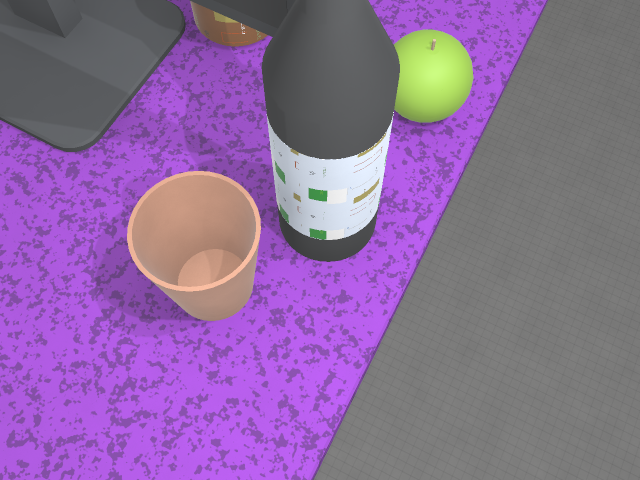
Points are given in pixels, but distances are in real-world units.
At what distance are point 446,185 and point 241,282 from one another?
0.655 feet

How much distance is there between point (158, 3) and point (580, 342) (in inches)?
45.37

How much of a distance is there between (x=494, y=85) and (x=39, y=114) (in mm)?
381

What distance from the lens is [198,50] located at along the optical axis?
0.636 m

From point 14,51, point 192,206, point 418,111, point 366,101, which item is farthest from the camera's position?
point 14,51

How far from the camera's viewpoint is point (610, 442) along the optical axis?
139.8cm

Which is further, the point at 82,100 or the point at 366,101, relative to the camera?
the point at 82,100

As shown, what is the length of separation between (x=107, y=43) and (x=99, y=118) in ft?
0.253

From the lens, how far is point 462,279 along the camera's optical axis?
60.59 inches

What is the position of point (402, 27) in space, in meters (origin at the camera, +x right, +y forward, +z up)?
(0.073, 0.647, 0.189)

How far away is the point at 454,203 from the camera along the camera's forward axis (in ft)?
5.297

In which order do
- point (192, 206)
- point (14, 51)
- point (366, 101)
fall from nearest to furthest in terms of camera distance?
point (366, 101) → point (192, 206) → point (14, 51)

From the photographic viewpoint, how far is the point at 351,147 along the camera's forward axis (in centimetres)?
40.8

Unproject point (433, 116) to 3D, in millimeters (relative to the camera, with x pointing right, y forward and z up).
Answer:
(89, 570, 97)

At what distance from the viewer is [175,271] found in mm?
536

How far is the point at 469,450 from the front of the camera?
1392mm

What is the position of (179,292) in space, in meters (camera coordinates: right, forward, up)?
(-0.086, 0.446, -0.032)

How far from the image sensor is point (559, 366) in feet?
4.792

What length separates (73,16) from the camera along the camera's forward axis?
0.626 meters

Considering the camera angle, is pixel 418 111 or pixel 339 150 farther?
pixel 418 111

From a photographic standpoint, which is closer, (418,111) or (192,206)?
(192,206)

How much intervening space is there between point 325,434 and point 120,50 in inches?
14.40

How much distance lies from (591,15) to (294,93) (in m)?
1.692
